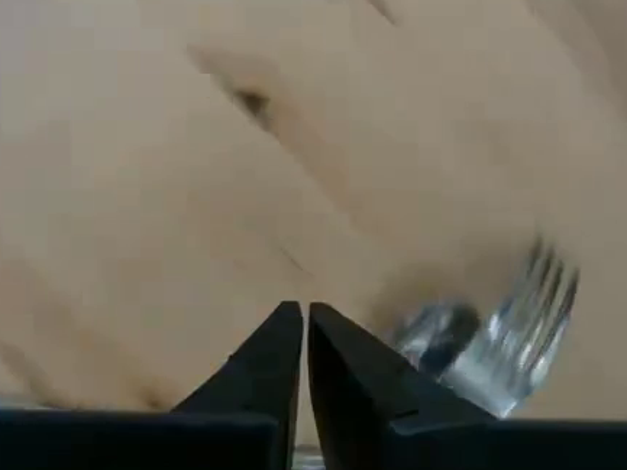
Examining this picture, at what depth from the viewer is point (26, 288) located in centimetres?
16.6

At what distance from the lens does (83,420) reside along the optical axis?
33mm

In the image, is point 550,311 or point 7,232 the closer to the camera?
point 7,232

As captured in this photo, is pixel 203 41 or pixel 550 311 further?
pixel 550 311

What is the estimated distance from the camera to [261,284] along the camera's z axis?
177mm

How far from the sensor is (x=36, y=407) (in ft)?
0.571

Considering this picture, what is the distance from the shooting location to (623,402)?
0.205 metres

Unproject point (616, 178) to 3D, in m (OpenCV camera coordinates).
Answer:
(0.112, -0.021, 0.188)

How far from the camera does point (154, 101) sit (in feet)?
0.526

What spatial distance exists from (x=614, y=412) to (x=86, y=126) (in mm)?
237

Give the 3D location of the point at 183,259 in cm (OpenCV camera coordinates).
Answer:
(-4.9, 0.9, 17.2)

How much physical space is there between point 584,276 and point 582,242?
14 mm

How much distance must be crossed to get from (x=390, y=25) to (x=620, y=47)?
83 millimetres

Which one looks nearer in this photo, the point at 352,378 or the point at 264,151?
the point at 352,378

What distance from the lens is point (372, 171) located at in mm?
175

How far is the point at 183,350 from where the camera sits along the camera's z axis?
17.8 cm

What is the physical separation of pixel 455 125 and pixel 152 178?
0.111m
